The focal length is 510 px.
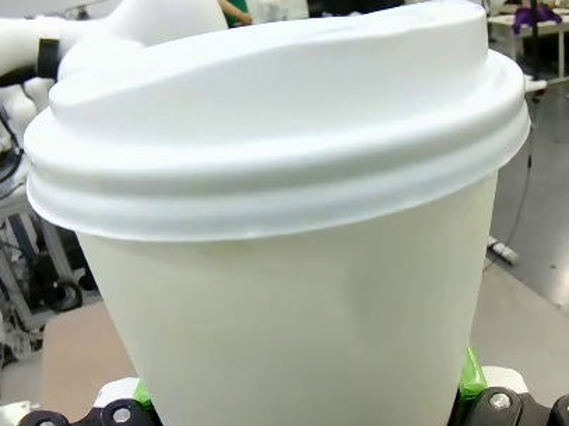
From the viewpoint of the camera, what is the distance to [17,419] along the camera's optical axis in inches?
34.06

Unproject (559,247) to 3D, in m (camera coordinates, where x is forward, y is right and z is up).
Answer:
(2.360, 1.415, -0.186)

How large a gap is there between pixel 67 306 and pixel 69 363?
169.3cm

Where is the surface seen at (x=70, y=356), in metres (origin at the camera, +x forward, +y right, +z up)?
(0.825, -0.377, -0.256)

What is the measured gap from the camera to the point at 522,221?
2646mm

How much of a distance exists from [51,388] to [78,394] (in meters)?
0.060

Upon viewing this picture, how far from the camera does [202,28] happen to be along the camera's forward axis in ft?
1.465

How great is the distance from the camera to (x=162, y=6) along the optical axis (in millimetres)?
428

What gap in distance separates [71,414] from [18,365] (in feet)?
6.050

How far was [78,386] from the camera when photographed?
758 millimetres

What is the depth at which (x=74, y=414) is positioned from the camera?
27.55 inches

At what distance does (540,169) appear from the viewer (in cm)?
315.7

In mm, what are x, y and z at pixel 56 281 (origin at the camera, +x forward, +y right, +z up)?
(2344, -1127, -344)

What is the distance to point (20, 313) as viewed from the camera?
89.20 inches

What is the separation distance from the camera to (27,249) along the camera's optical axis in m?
2.261
